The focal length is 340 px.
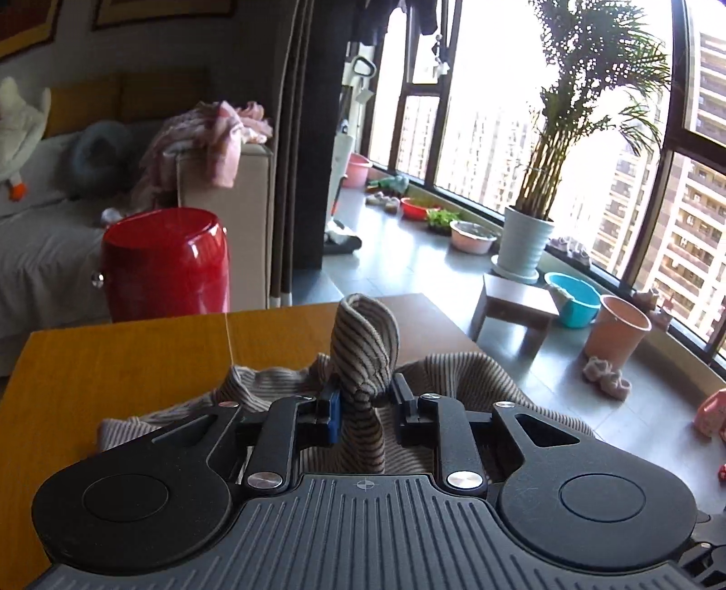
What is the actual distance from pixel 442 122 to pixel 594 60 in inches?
63.61

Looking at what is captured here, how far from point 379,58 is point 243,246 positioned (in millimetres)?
3649

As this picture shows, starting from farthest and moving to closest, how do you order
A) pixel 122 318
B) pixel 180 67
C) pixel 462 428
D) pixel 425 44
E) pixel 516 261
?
pixel 425 44 > pixel 516 261 > pixel 180 67 > pixel 122 318 > pixel 462 428

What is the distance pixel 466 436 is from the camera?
0.251 feet

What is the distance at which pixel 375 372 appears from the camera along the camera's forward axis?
0.123 metres

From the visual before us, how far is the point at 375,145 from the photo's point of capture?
3718 millimetres

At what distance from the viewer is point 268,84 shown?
913 millimetres

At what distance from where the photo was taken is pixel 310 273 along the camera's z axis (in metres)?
1.584

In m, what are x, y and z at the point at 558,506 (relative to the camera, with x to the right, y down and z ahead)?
(0.037, 0.040, 0.048)

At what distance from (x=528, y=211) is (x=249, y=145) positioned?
61.92 inches

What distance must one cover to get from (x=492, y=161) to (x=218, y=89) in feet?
6.604

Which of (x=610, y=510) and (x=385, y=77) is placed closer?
(x=610, y=510)

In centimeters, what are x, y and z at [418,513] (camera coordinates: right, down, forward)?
(1.0, 3.9, 5.2)

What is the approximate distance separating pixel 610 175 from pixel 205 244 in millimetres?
2041

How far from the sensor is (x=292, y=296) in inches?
54.14

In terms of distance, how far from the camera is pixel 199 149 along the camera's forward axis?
2.261 ft

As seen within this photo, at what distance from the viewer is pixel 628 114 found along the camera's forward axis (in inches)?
47.65

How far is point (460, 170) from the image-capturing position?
267.6 centimetres

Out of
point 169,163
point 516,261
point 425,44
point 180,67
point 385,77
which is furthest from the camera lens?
point 385,77

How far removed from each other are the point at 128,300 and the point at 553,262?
84.21 inches

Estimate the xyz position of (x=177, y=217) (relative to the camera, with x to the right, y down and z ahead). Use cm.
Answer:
(-35.6, -15.7, 56.2)

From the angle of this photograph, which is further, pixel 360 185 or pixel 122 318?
pixel 360 185
